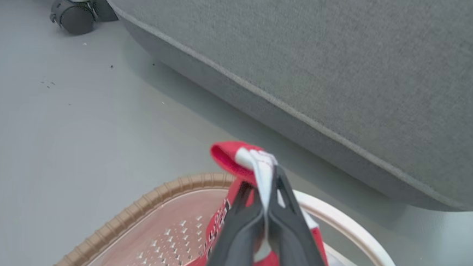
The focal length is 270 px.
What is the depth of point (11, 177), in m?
0.306
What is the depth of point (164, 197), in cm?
17.9
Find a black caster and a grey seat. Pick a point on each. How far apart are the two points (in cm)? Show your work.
Black caster: pixel (71, 13), depth ≈ 41.6 cm
Grey seat: pixel (425, 74), depth ≈ 19.9 cm
Difference in the image plane ≈ 45.7 cm
Depth difference = 41.6 − 19.9 = 21.7 cm
Straight-line distance = √(difference in the image plane² + depth difference²) = √(45.7² + 21.7²) = 50.6 cm
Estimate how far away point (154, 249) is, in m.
0.206
